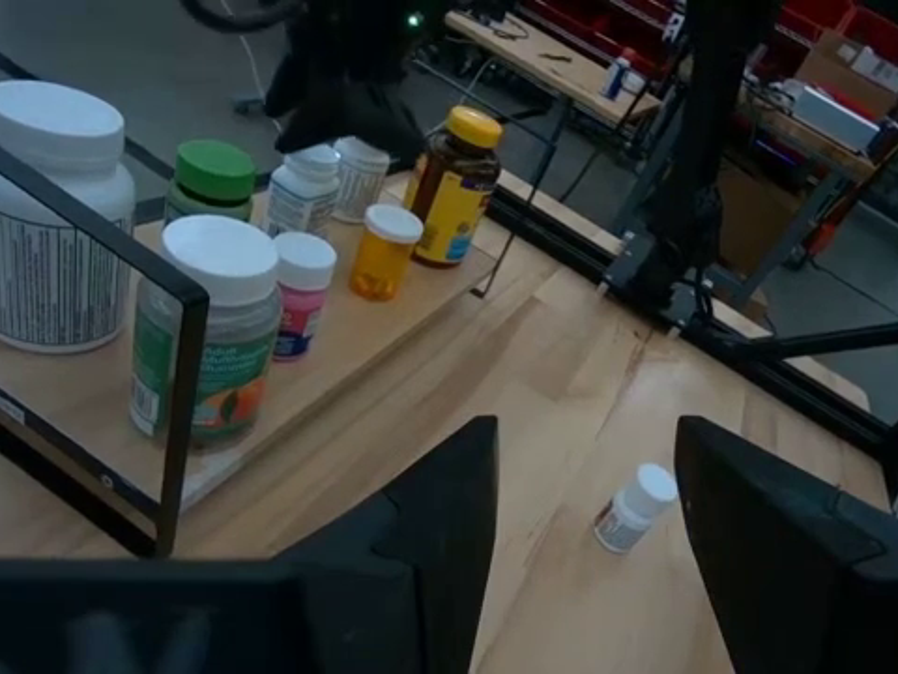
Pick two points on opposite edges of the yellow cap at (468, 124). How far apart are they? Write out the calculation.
Actual size ≈ 4.5 cm
Opposite edges: (449, 115), (499, 140)
Apparent size = √((499 − 449)² + (140 − 115)²) = 56 px
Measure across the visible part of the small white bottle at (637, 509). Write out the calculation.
Actual size ≈ 3.3 cm
Opposite edges: (618, 492), (652, 524)
Apparent size = √((652 − 618)² + (524 − 492)²) = 47 px
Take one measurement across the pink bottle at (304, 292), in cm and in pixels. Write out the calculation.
Actual size ≈ 8.1 cm
Opposite edges: (304, 233), (304, 352)
Apparent size = 352 − 233 = 119 px
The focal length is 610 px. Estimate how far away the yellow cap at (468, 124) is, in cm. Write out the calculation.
Distance from the camera = focal length × actual size ÷ apparent size = 610 × 4.5 ÷ 56 = 49.0 cm
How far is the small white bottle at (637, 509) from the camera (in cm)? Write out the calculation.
Distance from the camera = focal length × actual size ÷ apparent size = 610 × 3.3 ÷ 47 = 42.8 cm
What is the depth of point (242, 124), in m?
2.48
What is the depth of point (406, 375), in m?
0.51
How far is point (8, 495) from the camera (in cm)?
31.3
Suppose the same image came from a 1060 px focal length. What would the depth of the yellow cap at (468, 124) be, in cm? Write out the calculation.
Distance from the camera = focal length × actual size ÷ apparent size = 1060 × 4.5 ÷ 56 = 85.2 cm
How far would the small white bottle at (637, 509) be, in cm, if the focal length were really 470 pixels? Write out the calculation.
Distance from the camera = focal length × actual size ÷ apparent size = 470 × 3.3 ÷ 47 = 33.0 cm
